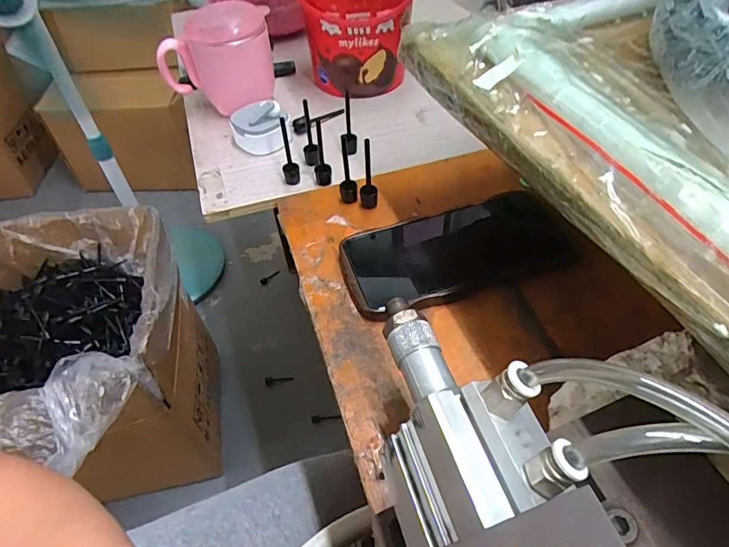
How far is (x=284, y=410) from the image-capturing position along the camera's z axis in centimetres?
104.3

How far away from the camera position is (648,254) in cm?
17.8

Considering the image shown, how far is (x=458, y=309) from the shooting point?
33.1 cm

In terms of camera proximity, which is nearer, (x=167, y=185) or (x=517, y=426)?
(x=517, y=426)

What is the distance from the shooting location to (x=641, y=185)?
0.188 metres

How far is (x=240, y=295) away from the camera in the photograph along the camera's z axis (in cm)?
127.1

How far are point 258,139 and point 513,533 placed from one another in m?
0.403

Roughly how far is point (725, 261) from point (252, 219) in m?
1.263

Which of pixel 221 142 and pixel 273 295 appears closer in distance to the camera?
pixel 221 142

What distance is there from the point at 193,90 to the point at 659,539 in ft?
1.821

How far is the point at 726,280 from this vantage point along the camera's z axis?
0.157m

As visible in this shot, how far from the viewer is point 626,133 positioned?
202mm

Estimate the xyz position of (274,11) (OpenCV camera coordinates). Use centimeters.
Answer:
(-10.7, -31.2, 56.1)

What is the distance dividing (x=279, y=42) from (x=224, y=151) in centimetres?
23.5

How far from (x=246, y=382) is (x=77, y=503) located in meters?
0.891

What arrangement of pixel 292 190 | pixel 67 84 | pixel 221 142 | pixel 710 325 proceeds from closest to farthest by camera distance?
1. pixel 710 325
2. pixel 292 190
3. pixel 221 142
4. pixel 67 84

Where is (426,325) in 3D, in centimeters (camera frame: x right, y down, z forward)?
(3.1, 2.6, 23.7)

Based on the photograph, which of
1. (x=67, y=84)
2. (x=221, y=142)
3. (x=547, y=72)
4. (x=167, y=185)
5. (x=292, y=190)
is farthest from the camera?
(x=167, y=185)

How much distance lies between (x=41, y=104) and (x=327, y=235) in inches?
56.27

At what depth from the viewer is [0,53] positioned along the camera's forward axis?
1.301 meters

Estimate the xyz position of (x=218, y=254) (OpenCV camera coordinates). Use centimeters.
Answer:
(-39.4, -5.2, 127.2)

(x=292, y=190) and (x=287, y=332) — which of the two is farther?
(x=287, y=332)

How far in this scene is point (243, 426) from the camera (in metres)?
1.024
